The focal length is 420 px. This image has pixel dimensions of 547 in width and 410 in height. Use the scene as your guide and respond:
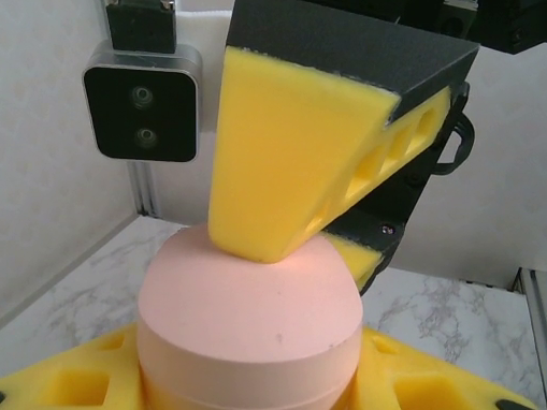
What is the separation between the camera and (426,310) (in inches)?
24.60

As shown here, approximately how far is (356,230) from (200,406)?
0.100 m

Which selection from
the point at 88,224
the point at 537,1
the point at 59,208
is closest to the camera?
the point at 537,1

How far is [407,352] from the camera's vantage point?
0.078 meters

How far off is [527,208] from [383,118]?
700mm

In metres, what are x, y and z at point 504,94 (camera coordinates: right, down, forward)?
(0.317, -0.151, 0.606)

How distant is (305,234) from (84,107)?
2.453 feet

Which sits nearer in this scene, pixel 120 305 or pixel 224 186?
pixel 224 186

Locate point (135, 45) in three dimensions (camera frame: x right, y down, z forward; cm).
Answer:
(-4.8, -5.6, 14.6)

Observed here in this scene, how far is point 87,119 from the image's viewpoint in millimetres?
737

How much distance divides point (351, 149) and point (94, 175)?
786 mm

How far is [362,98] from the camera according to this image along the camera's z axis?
0.072 metres

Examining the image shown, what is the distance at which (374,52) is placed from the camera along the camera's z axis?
0.272 feet

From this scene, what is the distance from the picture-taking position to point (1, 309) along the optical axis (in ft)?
2.023

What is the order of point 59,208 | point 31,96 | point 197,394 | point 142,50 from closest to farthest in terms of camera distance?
1. point 197,394
2. point 142,50
3. point 31,96
4. point 59,208

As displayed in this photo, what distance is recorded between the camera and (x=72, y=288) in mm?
663

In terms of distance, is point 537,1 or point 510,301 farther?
point 510,301

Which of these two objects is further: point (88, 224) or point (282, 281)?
point (88, 224)

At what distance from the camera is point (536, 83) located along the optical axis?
23.16 inches

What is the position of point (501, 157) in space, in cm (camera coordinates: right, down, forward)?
(33.5, -7.0, 64.5)

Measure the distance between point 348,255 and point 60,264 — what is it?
716mm

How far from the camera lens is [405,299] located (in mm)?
646
